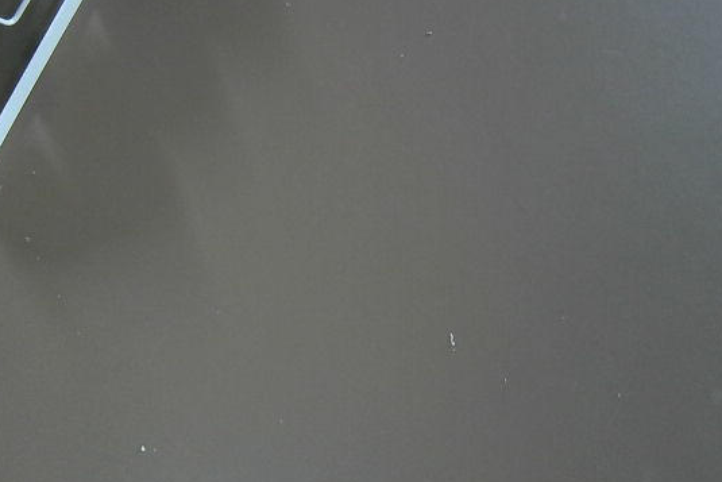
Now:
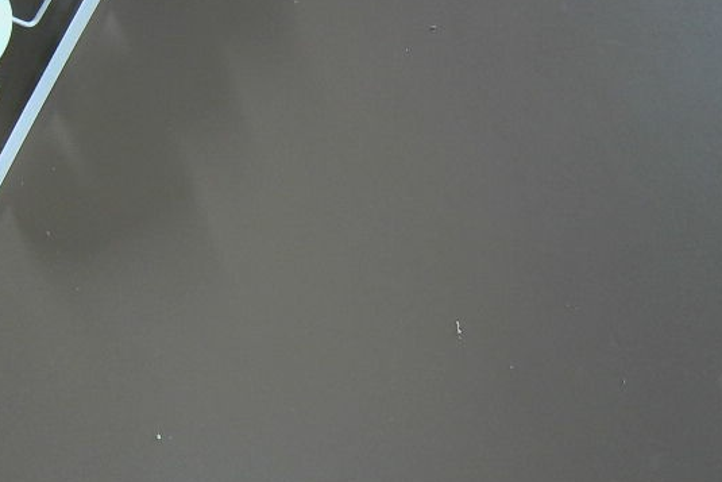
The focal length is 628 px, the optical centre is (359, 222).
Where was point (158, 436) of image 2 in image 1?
[142, 448]
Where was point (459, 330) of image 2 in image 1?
[452, 342]
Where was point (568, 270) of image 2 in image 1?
[563, 282]
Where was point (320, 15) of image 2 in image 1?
[312, 17]
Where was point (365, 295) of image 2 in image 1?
[355, 305]
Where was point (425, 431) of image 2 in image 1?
[416, 444]
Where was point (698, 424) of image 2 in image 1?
[691, 438]
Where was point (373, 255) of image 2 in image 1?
[364, 265]
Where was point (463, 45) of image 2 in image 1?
[458, 50]
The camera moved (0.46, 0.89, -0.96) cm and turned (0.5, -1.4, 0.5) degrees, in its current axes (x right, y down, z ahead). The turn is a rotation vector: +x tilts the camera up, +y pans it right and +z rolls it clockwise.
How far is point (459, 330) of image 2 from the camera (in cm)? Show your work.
In image 1: (452, 342)
Lens distortion: small
Without the rotation = (452, 342) rotated by (-0.5, 1.4, -0.5) degrees = (469, 347)
Shift in y = 347 - 330 = 17 px
Pixels from centre = 347 - 222 = 125 px
Depth = (focal length · move down - pixels from centre · move ahead) / shift = (628 · 0.89 - 125 · (-0.96)) / 17 = (558.92 - (-120)) / 17 = 678.92 / 17 = 39.9 cm
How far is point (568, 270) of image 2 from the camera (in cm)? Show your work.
In image 1: (563, 282)
Lens distortion: small
Without the rotation = (563, 282) rotated by (-0.5, 1.4, -0.5) degrees = (581, 286)
Shift in y = 286 - 270 = 16 px
Pixels from centre = 286 - 222 = 64 px
Depth = (focal length · move down - pixels from centre · move ahead) / shift = (628 · 0.89 - 64 · (-0.96)) / 16 = (558.92 - (-61.44)) / 16 = 620.36 / 16 = 38.8 cm
